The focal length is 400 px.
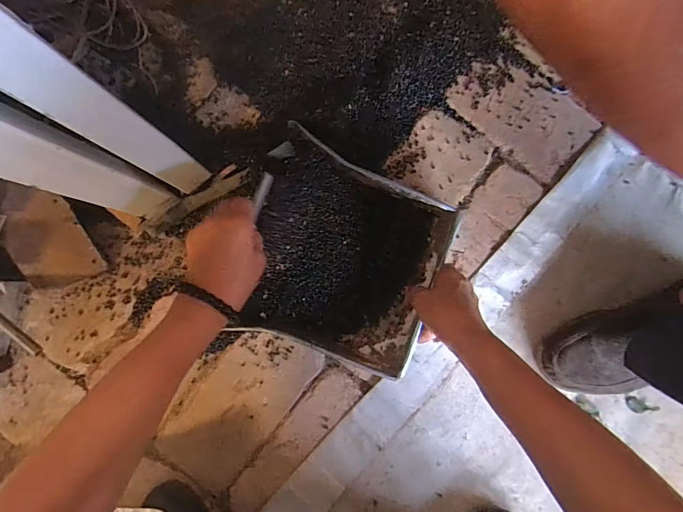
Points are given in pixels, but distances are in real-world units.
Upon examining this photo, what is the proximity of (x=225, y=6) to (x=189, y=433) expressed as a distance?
55.9 cm

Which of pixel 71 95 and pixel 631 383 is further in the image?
pixel 631 383

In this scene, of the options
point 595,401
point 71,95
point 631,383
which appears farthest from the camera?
point 595,401

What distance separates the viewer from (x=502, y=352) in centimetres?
36.1

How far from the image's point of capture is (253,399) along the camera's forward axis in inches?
20.29

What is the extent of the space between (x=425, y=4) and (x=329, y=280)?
0.379m

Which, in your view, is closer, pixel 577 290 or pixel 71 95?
pixel 71 95

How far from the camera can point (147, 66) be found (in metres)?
0.531

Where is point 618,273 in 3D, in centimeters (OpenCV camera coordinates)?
(34.5, 2.2, 50.2)

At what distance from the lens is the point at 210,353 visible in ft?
1.703

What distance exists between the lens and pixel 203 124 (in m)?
0.529

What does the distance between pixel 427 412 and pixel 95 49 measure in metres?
0.634

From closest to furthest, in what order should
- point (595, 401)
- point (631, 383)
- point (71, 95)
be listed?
point (71, 95) → point (631, 383) → point (595, 401)

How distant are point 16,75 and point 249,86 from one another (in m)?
0.315

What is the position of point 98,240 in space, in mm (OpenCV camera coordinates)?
(-306, -19, 509)

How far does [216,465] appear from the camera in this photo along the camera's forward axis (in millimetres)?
512

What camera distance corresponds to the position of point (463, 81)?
0.522 metres

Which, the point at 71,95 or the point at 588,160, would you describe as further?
the point at 588,160

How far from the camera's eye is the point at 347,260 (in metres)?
0.505

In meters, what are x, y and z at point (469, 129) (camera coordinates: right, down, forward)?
(0.165, -0.163, 0.520)

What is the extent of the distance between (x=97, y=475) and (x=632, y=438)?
57.7cm

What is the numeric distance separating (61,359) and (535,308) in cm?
61.3

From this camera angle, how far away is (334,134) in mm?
514
